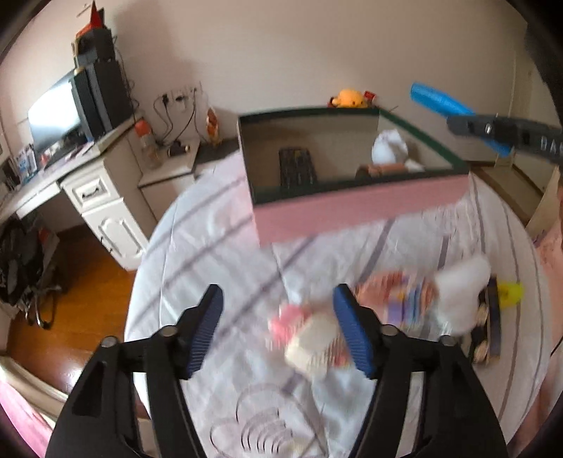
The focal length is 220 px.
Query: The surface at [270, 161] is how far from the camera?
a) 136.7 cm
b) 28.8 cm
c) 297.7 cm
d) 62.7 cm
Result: b
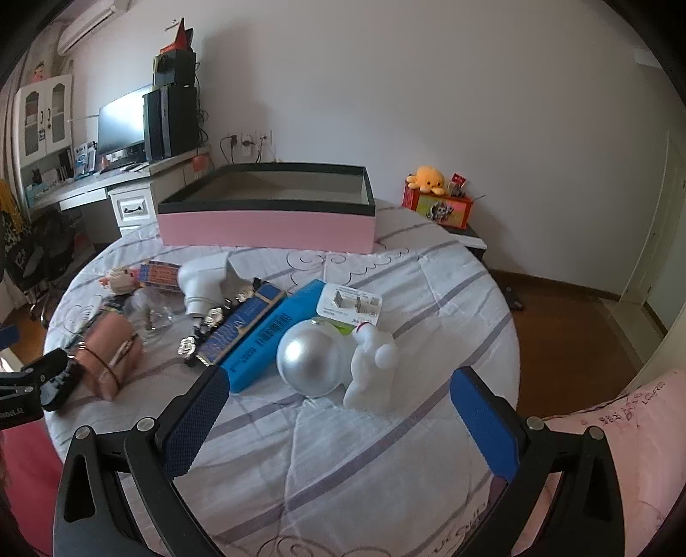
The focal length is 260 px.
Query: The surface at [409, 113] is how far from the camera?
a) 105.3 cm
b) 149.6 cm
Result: a
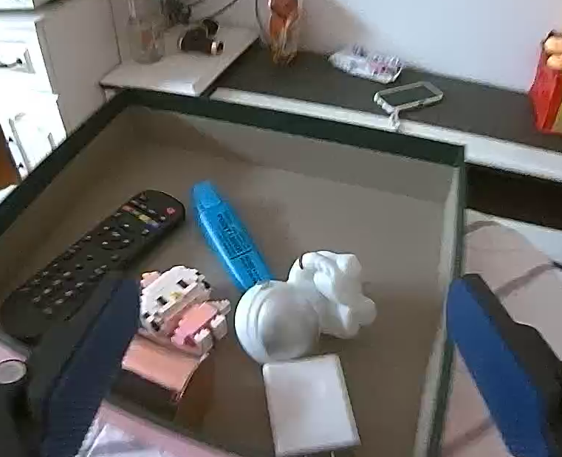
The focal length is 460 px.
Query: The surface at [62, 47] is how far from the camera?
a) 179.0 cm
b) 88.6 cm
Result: b
